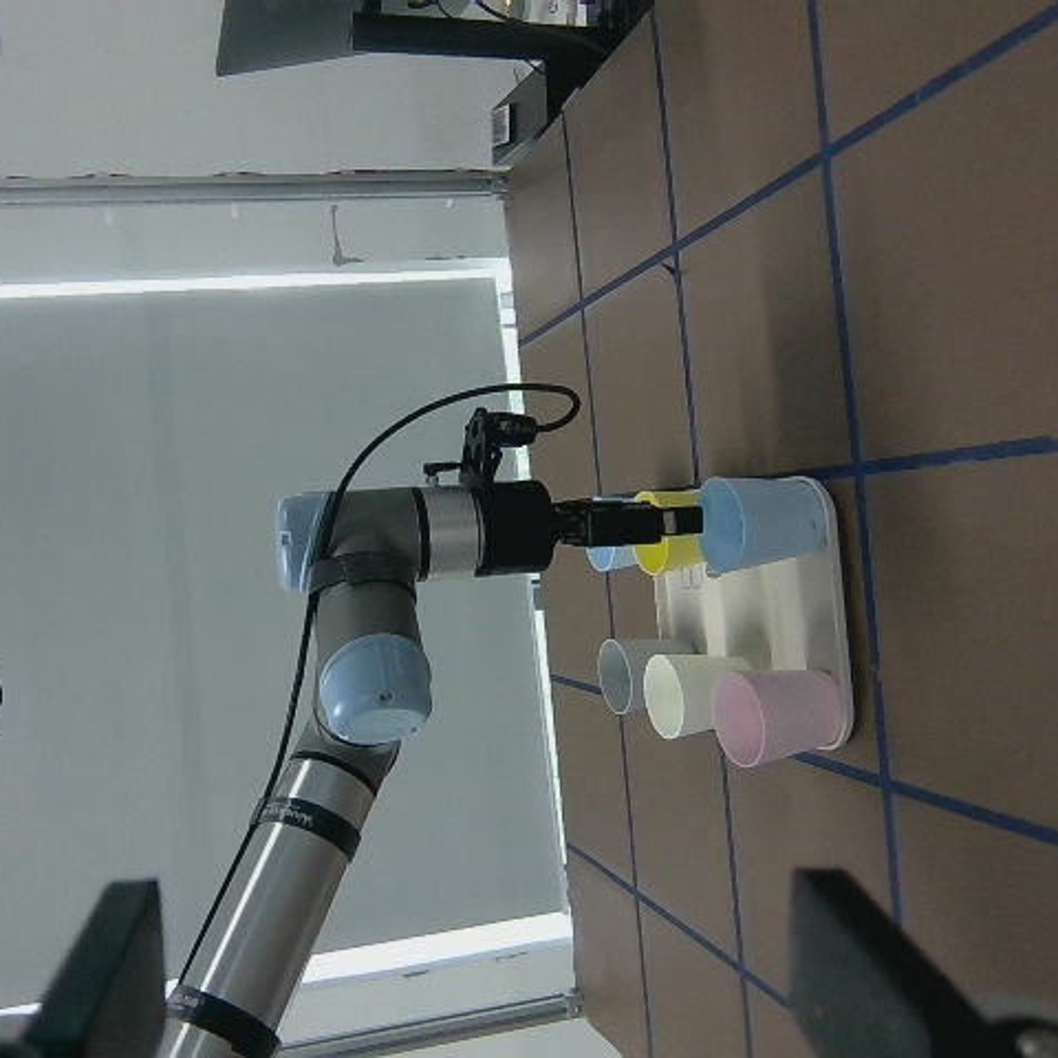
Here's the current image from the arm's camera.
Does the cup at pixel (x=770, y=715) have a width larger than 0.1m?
No.
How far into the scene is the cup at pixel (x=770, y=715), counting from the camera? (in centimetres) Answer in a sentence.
From the lens, the cup at pixel (x=770, y=715) is about 78.0cm away.
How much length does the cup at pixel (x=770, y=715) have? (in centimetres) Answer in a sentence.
The span of the cup at pixel (x=770, y=715) along its longest direction is 10.0cm.
